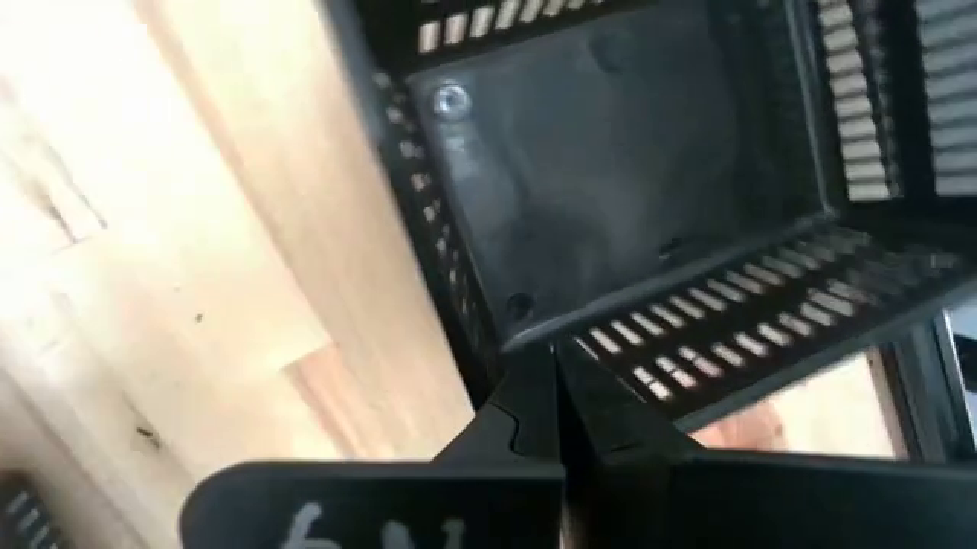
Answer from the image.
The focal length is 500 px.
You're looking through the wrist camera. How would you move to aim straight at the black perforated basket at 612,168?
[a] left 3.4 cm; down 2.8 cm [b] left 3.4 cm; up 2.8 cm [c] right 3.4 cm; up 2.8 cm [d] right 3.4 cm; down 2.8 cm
c
